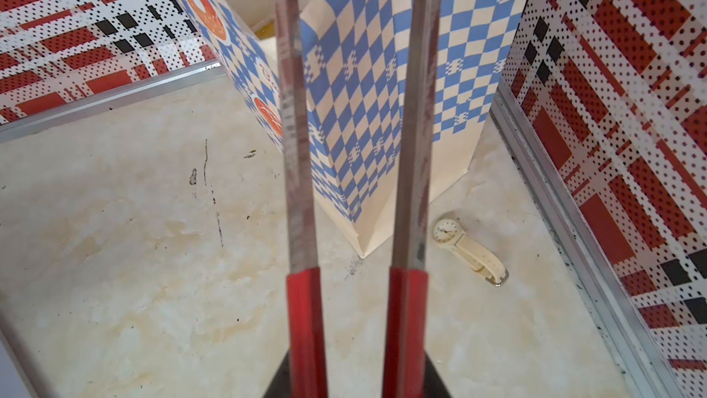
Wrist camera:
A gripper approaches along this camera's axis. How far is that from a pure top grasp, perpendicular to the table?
about 23°
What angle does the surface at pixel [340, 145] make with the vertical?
about 2°
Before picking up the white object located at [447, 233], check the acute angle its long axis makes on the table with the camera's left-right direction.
about 52°
